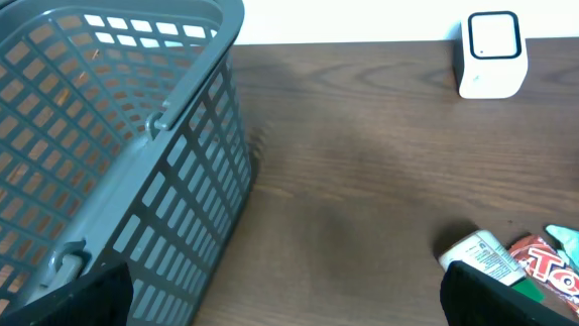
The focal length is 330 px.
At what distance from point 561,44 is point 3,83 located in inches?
32.54

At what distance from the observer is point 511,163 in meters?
0.469

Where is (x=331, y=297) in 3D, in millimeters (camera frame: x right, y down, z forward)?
(52, 166, 405)

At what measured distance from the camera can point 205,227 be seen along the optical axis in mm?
349

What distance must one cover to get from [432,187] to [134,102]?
1.469 feet

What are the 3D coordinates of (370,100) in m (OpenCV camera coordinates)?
(0.139, -0.107, 0.566)

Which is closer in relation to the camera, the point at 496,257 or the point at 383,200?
the point at 496,257

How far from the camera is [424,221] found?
0.441 m

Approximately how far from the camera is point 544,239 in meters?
0.407

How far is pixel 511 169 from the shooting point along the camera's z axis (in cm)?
46.4

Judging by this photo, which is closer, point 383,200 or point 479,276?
point 479,276

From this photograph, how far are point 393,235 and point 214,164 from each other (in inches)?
10.14

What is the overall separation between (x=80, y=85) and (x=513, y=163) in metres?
0.608

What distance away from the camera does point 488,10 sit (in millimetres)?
516

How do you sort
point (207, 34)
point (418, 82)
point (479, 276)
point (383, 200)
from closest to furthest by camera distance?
point (479, 276) → point (207, 34) → point (383, 200) → point (418, 82)

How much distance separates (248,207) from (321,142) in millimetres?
156

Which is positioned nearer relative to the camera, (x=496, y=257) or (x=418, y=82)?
(x=496, y=257)

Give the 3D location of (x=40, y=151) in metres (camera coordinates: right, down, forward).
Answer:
(-0.316, -0.014, 0.407)

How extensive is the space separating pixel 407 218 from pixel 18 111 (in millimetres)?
496

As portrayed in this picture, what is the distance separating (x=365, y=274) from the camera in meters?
0.414

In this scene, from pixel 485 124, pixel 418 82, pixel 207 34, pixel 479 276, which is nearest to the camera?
pixel 479 276

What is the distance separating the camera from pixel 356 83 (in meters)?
0.592

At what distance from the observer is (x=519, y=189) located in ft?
1.467
